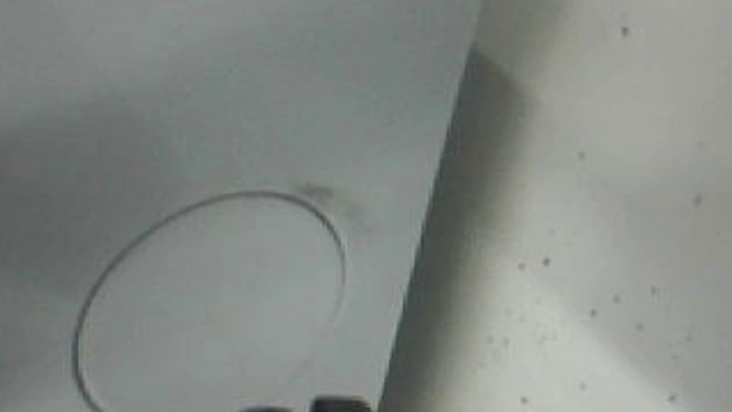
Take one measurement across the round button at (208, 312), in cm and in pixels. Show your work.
Real size ~ 3.5 cm
Edge pixels: (73, 360), (347, 264)
Size in the image = sqrt((347 - 73)**2 + (360 - 264)**2) = 290 px
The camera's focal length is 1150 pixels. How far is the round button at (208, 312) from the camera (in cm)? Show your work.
Depth = focal length * real size / size in the image = 1150 * 3.5 / 290 = 13.9 cm
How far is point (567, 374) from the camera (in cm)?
15.0
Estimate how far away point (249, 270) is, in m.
0.133
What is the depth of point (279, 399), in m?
0.146
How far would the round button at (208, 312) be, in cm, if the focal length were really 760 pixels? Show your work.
Depth = focal length * real size / size in the image = 760 * 3.5 / 290 = 9.2 cm
